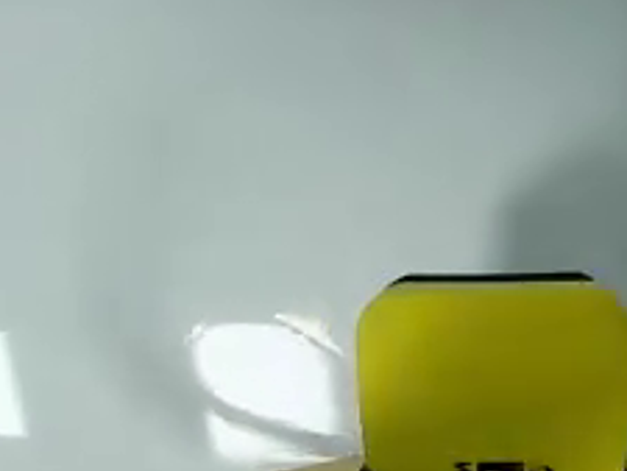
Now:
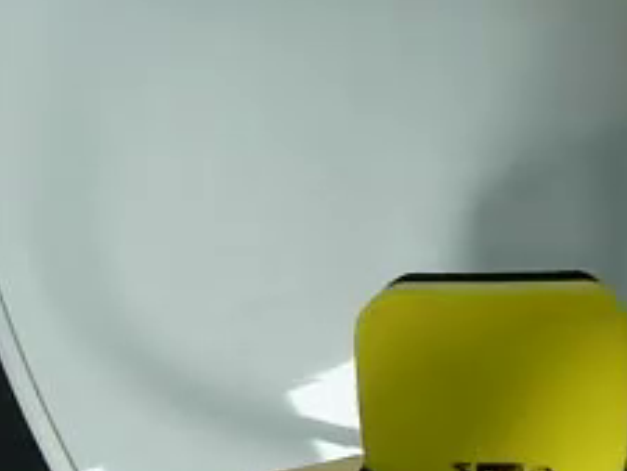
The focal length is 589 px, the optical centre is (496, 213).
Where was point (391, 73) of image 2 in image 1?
[74, 310]
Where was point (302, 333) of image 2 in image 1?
[15, 441]
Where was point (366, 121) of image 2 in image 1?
[57, 335]
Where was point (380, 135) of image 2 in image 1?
[62, 349]
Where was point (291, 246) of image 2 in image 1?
[13, 387]
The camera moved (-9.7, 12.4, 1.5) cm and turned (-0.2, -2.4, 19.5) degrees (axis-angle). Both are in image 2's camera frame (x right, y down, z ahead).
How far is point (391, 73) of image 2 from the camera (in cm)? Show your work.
Same point in image 1: (74, 310)
Lens distortion: too large to triangulate
Depth by eye ≈ 16.4 cm
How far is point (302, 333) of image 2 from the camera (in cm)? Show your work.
Same point in image 1: (15, 441)
Lens distortion: too large to triangulate
Depth by eye ≈ 16.7 cm
